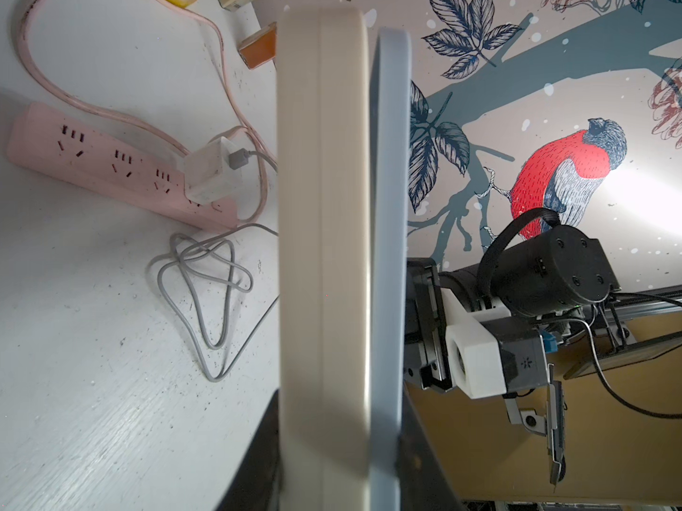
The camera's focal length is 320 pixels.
To make the white charger cube at pixel (x=210, y=178)'s bounding box enclose the pink power strip at pixel (x=55, y=147) as well, do you extend it on the left or right side? -> left
Between the claim that the pink power strip at pixel (x=55, y=147) is further left than the white charger cube at pixel (x=210, y=178) and the claim that the white charger cube at pixel (x=210, y=178) is further left than the pink power strip at pixel (x=55, y=147), which is correct, the first claim or the second claim? -> the first claim
